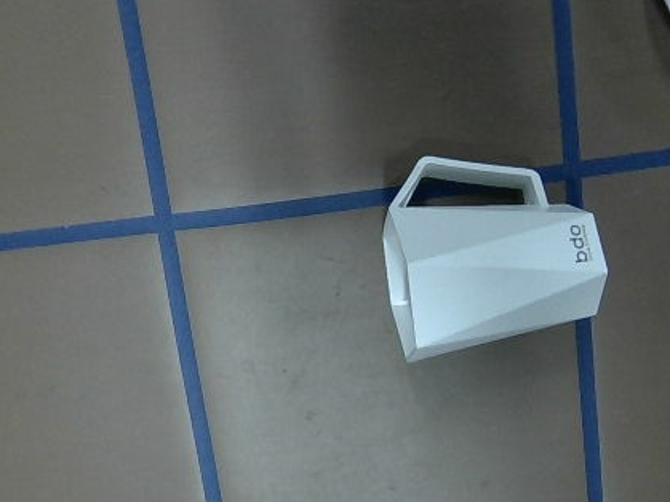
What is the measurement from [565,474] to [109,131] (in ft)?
1.134

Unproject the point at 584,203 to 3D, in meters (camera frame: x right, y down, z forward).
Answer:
(0.148, -0.028, 0.436)

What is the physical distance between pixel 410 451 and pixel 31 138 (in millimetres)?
290

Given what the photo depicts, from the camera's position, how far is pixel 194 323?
17.42 inches

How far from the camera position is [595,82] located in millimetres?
426

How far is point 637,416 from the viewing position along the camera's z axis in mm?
455

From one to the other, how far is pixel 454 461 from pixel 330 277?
14.2cm

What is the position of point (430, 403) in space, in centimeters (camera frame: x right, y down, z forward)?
(5.9, 9.5, 45.2)

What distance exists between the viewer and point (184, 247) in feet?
1.430

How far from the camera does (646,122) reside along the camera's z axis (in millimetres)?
429

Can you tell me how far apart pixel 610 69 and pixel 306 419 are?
0.273 m

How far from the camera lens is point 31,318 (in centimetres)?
44.1

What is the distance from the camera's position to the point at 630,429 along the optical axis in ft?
1.497

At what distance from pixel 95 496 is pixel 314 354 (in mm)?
164

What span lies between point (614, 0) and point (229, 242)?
10.17 inches

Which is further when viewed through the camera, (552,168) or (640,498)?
(640,498)

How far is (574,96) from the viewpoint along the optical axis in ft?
1.401

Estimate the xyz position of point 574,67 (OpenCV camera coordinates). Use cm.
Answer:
(13.7, -10.4, 42.4)

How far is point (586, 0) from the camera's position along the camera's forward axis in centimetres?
41.9

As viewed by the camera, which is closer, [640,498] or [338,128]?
[338,128]
